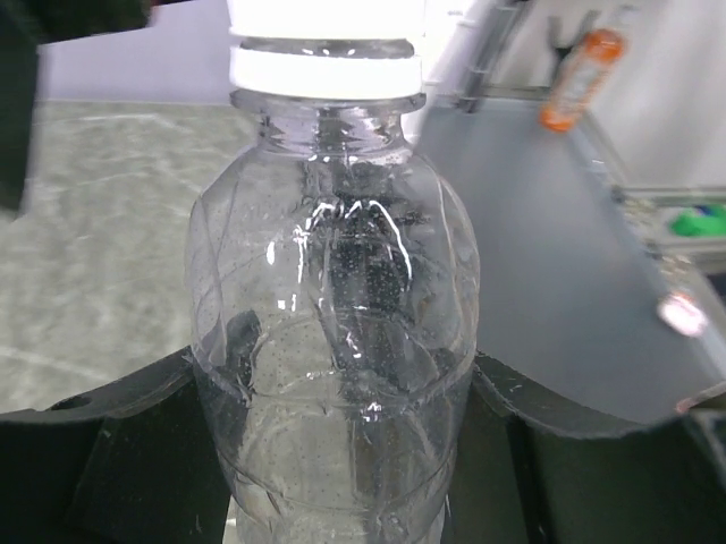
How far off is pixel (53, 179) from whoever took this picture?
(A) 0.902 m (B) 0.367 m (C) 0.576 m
(C) 0.576 m
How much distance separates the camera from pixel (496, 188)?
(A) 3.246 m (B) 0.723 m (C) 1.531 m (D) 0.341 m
(B) 0.723 m
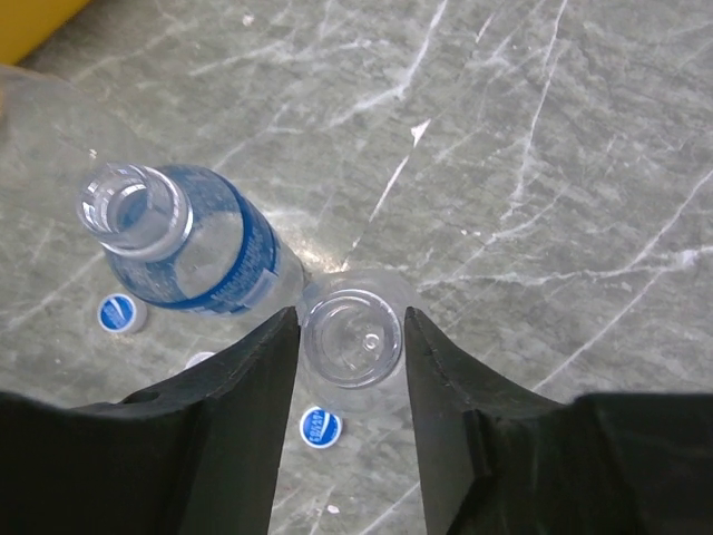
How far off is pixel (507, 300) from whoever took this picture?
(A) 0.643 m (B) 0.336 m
(B) 0.336 m
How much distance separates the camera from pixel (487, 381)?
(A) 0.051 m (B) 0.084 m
(B) 0.084 m
